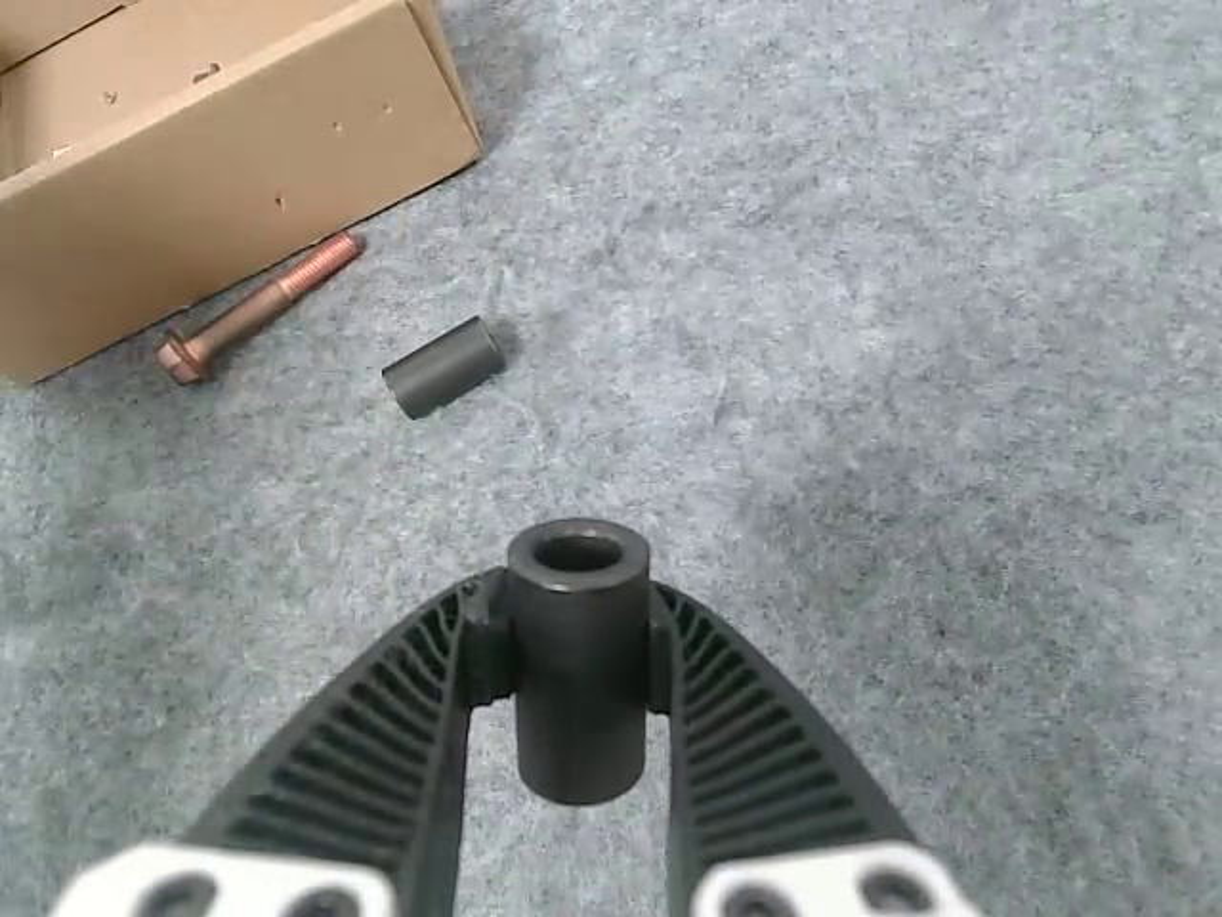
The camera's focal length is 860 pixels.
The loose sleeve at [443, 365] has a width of 19 millimeters.
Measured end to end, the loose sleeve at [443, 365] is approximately 34 millimeters.
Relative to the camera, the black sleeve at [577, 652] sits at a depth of 119 millimeters.
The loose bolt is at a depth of 288 millimeters.
